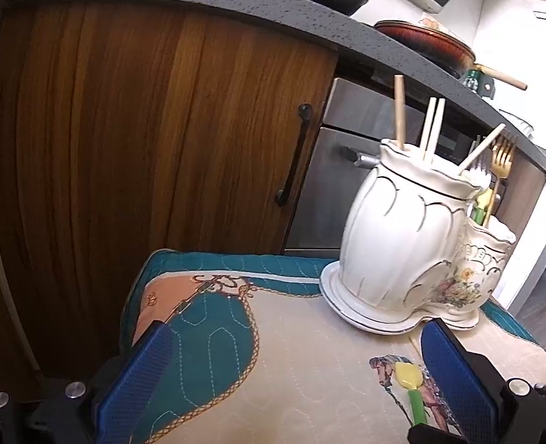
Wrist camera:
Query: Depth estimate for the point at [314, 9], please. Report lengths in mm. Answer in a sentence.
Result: Along the camera's viewing axis, the point at [314, 9] is 315 mm out.
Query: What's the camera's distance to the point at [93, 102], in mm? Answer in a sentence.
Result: The point at [93, 102] is at a depth of 305 mm.
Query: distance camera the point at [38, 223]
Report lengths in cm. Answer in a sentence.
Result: The distance from the camera to the point at [38, 223] is 33.7 cm.
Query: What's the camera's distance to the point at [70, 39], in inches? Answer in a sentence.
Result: Seen from the camera, the point at [70, 39] lies at a depth of 10.0 in.
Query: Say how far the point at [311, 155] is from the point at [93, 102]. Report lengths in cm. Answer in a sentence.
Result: The real-world distance between the point at [311, 155] and the point at [93, 102] is approximately 31.1 cm.
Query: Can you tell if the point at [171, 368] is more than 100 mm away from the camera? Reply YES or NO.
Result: YES.
